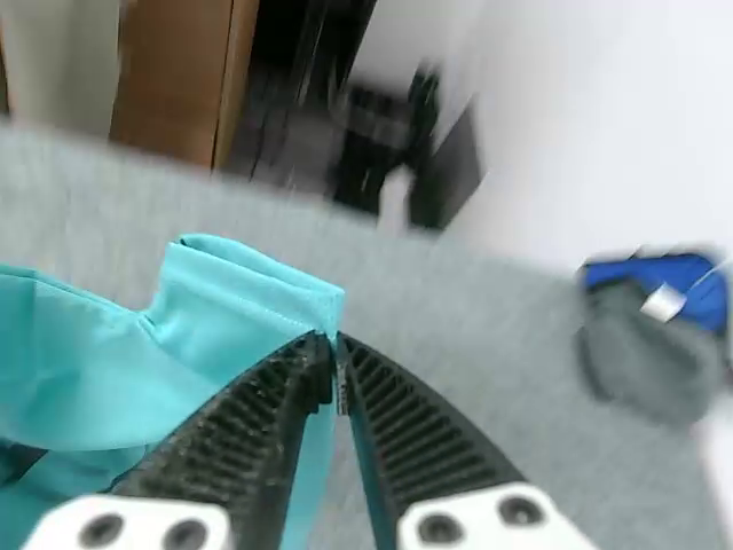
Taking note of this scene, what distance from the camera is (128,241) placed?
0.444m

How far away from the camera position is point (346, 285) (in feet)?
1.566

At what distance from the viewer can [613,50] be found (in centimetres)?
83.1

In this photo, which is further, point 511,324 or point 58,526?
point 511,324

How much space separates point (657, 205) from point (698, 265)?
14.1 cm

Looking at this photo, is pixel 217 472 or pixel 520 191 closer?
pixel 217 472

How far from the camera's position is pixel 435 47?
1436mm

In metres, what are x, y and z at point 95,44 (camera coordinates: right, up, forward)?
(-0.384, 0.326, 0.760)

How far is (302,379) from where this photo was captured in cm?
11.7

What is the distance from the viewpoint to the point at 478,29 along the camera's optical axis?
1352mm

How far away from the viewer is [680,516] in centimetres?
43.4

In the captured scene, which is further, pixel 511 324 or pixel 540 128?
pixel 540 128

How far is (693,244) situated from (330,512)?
524mm

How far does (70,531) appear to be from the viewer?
0.232 feet

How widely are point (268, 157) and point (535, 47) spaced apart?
740mm

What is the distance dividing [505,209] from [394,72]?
0.679 metres

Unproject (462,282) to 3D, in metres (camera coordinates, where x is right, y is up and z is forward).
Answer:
(0.103, -0.015, 0.517)
